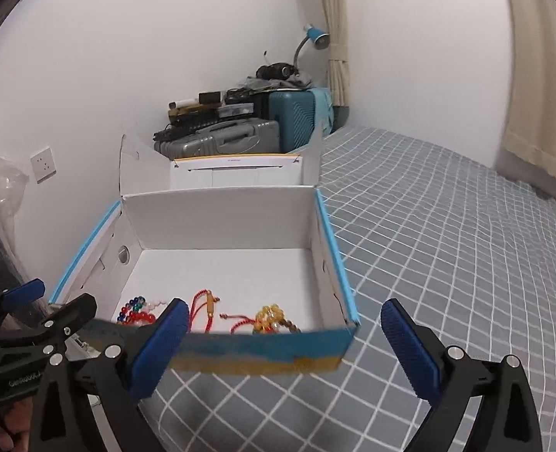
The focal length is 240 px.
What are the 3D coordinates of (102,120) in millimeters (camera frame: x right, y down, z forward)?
(-618, -375, 604)

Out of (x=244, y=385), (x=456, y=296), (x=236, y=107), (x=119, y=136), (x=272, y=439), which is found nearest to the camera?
(x=272, y=439)

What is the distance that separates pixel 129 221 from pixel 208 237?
0.513ft

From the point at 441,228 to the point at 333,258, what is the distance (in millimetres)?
440

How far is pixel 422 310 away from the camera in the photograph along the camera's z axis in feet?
0.987

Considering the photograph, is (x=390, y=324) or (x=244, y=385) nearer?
(x=390, y=324)

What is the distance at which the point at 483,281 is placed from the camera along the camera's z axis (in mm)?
336

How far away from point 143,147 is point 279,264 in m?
0.374

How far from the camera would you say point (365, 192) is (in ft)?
2.133

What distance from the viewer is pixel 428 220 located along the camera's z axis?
0.530 metres

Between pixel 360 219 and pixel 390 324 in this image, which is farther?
pixel 360 219

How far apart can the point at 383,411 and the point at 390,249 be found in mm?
315

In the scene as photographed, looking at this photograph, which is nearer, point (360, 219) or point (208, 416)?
point (208, 416)

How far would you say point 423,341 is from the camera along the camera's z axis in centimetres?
6.8

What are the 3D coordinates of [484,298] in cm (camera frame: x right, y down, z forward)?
(37.9, 13.0, 29.9)

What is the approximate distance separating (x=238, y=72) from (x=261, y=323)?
1067 mm

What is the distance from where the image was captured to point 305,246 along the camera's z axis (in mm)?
418

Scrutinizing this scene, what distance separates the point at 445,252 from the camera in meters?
0.419

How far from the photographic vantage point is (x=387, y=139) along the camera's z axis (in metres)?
1.006

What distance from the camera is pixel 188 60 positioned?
29.19 inches

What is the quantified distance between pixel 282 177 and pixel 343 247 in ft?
0.812

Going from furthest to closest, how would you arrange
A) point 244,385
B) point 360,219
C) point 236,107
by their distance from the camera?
point 236,107, point 360,219, point 244,385

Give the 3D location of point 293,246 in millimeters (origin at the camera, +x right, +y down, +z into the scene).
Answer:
(28, 36, 419)
